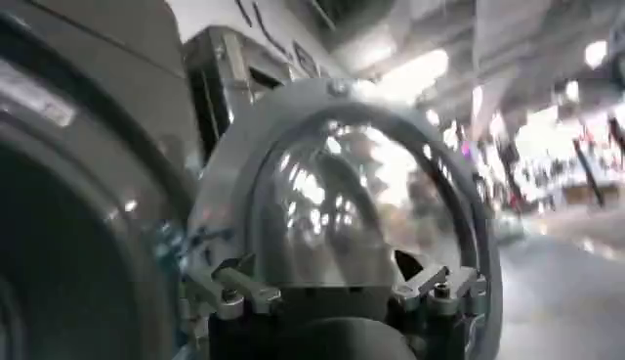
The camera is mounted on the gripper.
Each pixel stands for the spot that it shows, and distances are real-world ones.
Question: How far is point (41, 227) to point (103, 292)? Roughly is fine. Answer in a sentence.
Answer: The vector from point (41, 227) to point (103, 292) has a length of 8 cm.

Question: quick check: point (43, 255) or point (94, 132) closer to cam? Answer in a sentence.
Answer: Looking at point (43, 255) and point (94, 132), what sits nearer the lens is point (43, 255).

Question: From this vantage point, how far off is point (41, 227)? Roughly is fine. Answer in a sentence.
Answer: The picture puts point (41, 227) at a depth of 29 cm.

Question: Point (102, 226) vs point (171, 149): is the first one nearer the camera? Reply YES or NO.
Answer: YES

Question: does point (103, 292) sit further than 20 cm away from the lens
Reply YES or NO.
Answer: YES

